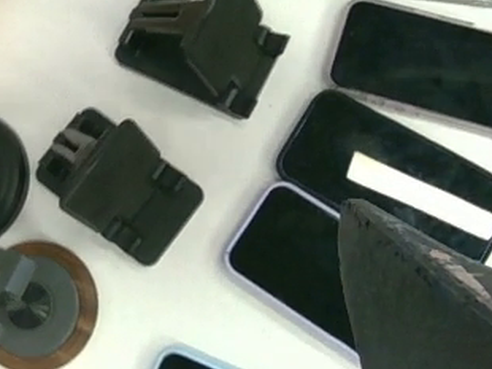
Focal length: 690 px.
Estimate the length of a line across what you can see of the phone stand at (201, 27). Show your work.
True size ≈ 10.7 cm
Opposite edges: (142, 0), (273, 60)
Size in pixels = √((273 - 142)² + (60 - 0)²) = 144 px
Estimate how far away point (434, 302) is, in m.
0.10
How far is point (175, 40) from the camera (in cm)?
52.1
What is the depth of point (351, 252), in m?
0.14
